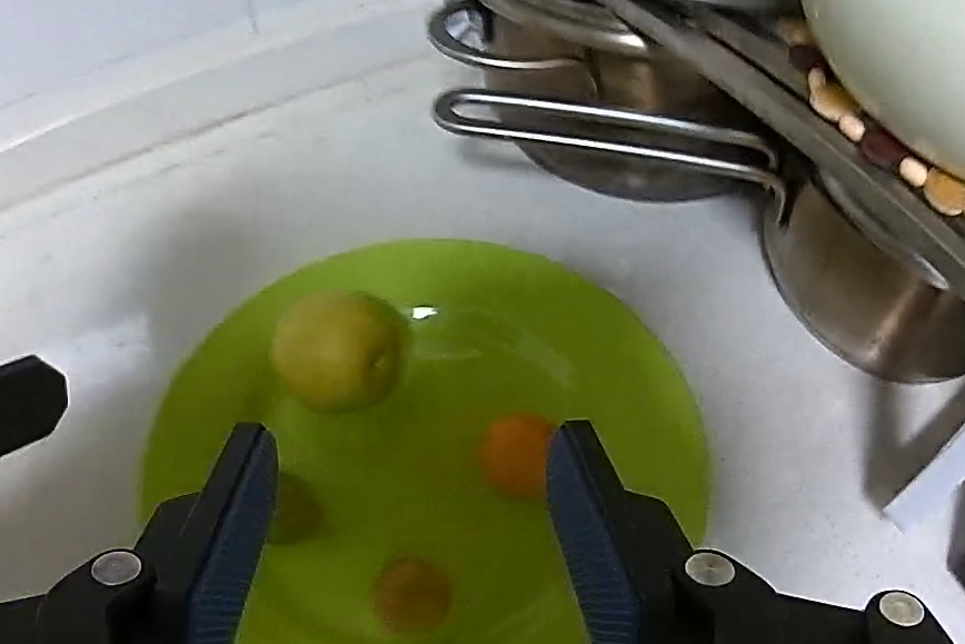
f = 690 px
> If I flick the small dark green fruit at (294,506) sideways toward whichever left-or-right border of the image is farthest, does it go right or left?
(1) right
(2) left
(1) right
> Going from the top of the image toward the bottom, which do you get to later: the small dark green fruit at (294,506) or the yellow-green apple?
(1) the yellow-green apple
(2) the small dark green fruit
(2) the small dark green fruit
